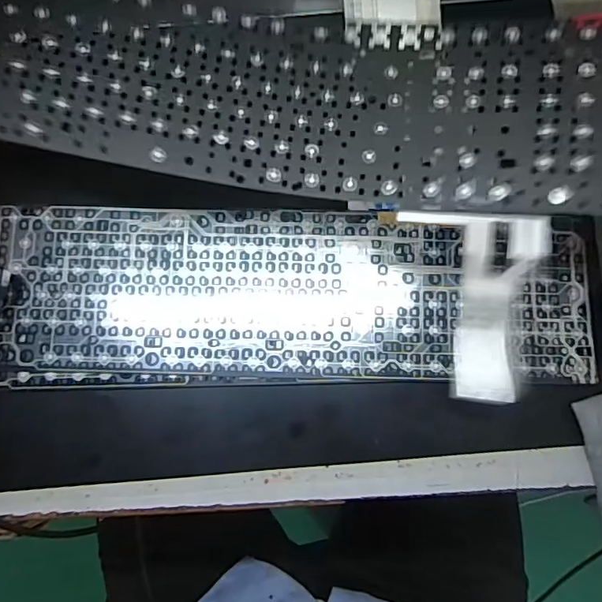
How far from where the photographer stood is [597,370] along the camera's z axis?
343 millimetres

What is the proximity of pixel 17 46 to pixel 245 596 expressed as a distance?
20.34 inches

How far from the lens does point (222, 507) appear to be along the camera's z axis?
0.328 m

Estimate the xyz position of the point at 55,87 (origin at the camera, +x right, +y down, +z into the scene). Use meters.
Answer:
(-0.147, -0.127, 0.300)

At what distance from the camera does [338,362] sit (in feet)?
1.125

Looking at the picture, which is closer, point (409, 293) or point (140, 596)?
point (409, 293)

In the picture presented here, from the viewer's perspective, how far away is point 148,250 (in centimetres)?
35.9

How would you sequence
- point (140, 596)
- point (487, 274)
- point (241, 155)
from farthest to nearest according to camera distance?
point (140, 596) > point (241, 155) > point (487, 274)

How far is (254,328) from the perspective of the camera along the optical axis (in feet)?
1.139

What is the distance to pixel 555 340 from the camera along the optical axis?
34.8 centimetres

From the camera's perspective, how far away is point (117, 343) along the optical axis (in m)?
0.346

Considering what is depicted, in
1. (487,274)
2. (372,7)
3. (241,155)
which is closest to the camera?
(487,274)

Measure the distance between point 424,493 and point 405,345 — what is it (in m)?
0.102

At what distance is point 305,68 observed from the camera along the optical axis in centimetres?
32.3

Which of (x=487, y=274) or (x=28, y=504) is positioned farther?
(x=28, y=504)

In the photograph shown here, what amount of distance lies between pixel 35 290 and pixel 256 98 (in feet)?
0.672

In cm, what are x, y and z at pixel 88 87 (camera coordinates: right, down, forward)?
(-12.8, -12.8, 30.4)

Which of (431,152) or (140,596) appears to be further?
(140,596)

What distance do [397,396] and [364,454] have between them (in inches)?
1.82

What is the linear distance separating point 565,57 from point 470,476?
10.56 inches

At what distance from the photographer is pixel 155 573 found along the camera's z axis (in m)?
0.536

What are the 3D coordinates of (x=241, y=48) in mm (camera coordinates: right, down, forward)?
(-38, -161, 324)

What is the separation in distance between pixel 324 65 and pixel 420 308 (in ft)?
0.569
